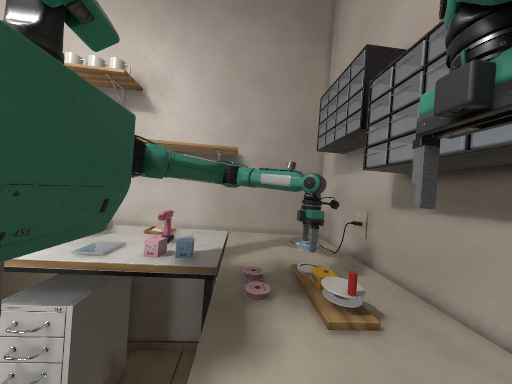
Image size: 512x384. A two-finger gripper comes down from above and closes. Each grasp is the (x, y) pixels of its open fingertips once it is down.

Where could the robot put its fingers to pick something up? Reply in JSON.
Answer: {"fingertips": [[241, 291], [273, 294]]}

